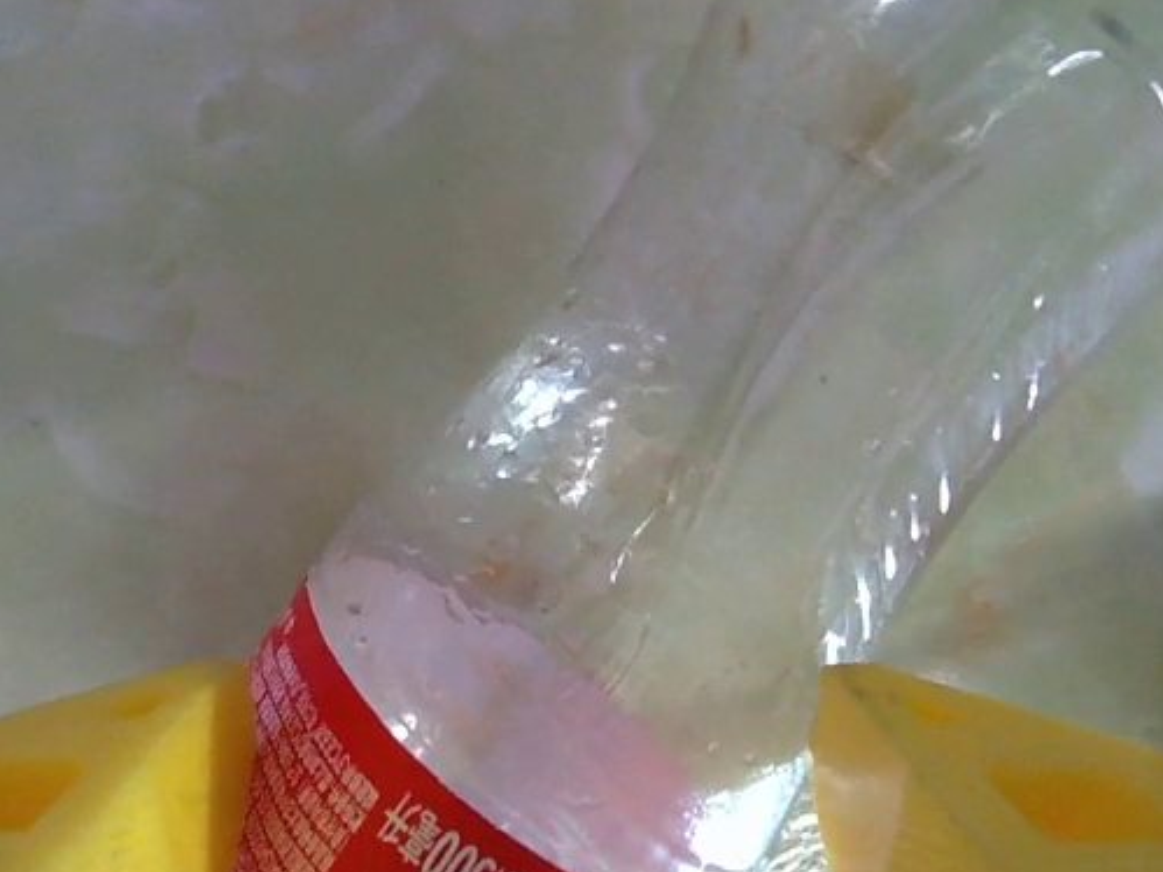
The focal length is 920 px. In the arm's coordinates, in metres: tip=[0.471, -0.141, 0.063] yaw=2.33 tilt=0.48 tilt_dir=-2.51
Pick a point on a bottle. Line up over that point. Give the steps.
Bottle: pixel (532, 691)
Where the gripper would land: (530, 651)
Error right in the picture ≈ -0.001 m
Error up in the picture ≈ 0.002 m
Picture right, in the arm's axes = (cos(yaw), sin(yaw)) = (cos(2.33), sin(2.33)) = (-0.688, 0.725)
Picture up, in the arm's axes = (-sin(yaw), cos(yaw)) = (-0.725, -0.688)
Move = error right * picture right + error up * picture up = -0.001 * (-0.688, 0.725) + 0.002 * (-0.725, -0.688) = (-0.001, -0.002) m
Target = tip + move = (0.471, -0.141) + (-0.001, -0.002) = (0.470, -0.143) m
Distance to move = sqrt((-0.001)^2 + (-0.002)^2) = 0.002 m
Lined up already (within 0.02 m)? 0.002 < 0.02, so yes
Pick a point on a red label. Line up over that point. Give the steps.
Red label: pixel (357, 838)
Where the gripper would land: (530, 651)
Error right in the picture ≈ -0.015 m
Error up in the picture ≈ -0.007 m
Picture right, in the arm's axes = (cos(yaw), sin(yaw)) = (cos(2.33), sin(2.33)) = (-0.688, 0.725)
Picture up, in the arm's axes = (-sin(yaw), cos(yaw)) = (-0.725, -0.688)
Move = error right * picture right + error up * picture up = -0.015 * (-0.688, 0.725) + (-0.007) * (-0.725, -0.688) = (0.015, -0.006) m
Target = tip + move = (0.471, -0.141) + (0.015, -0.006) = (0.486, -0.147) m
Distance to move = sqrt(0.015^2 + (-0.006)^2) = 0.016 m
Lined up already (within 0.02 m)? 0.016 < 0.02, so yes
